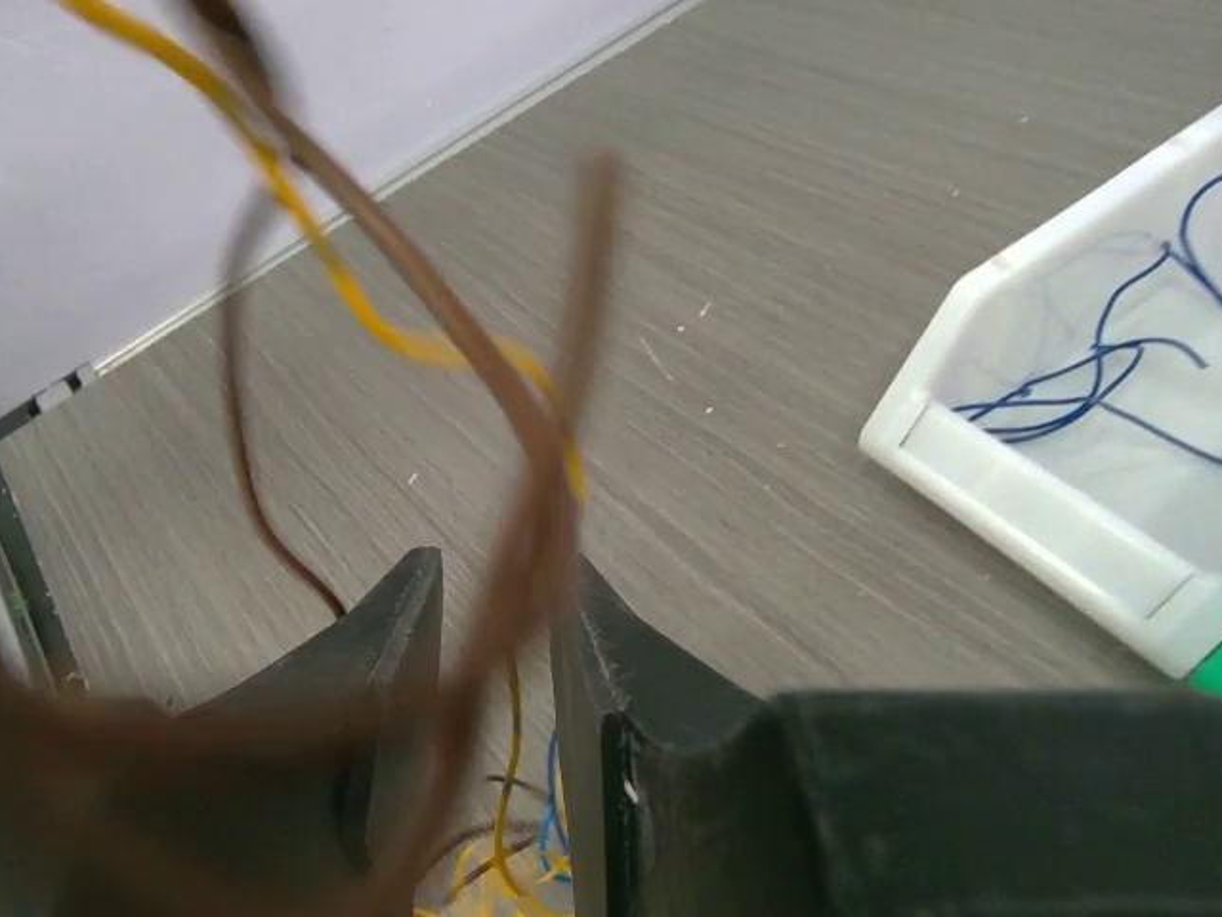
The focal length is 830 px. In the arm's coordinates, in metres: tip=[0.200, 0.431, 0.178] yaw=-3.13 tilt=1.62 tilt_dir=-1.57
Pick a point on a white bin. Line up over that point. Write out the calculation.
White bin: pixel (1075, 505)
Where the gripper would land: (616, 854)
Gap right in the image ≈ 0.158 m
Gap up in the image ≈ 0.075 m
Image right, in the arm's axes = (cos(yaw), sin(yaw)) = (cos(-3.13), sin(-3.13)) = (-1.000, -0.012)
Image up, in the arm's axes = (-sin(yaw), cos(yaw)) = (0.012, -1.000)
Move = gap right · image right + gap up · image up = 0.158 · (-1.000, -0.012) + 0.075 · (0.012, -1.000) = (-0.157, -0.077) m
Target = tip + move = (0.200, 0.431) + (-0.157, -0.077) = (0.043, 0.354) m
Distance to move = √((-0.157)² + (-0.077)²) = 0.175 m
Lined up before the move (within 0.02 m)? 0.175 ≥ 0.02, so no
